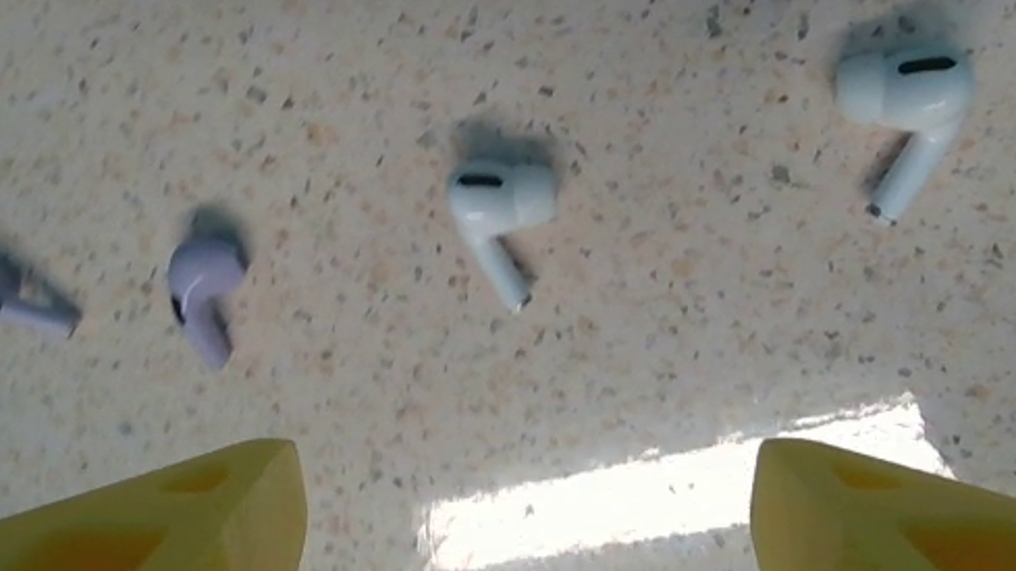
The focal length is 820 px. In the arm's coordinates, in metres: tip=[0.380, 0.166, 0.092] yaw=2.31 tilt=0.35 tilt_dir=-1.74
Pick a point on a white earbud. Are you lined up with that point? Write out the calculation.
White earbud: at (499, 200)
Going straight down, the gripper lands at: (608, 274)
Offset right in the picture ≈ -0.019 m
Offset up in the picture ≈ 0.018 m
Picture right, in the arm's axes = (cos(yaw), sin(yaw)) = (cos(2.31), sin(2.31)) = (-0.674, 0.739)
Picture up, in the arm's axes = (-sin(yaw), cos(yaw)) = (-0.739, -0.674)
Move = offset right × picture right + offset up × picture up = -0.019 × (-0.674, 0.739) + 0.018 × (-0.739, -0.674) = (0.000, -0.026) m
Target = tip + move = (0.380, 0.166) + (0.000, -0.026) = (0.380, 0.140) m
Distance to move = √(0.000² + (-0.026)²) = 0.026 m
Lined up (within 0.02 m)? 0.026 ≥ 0.02, so no
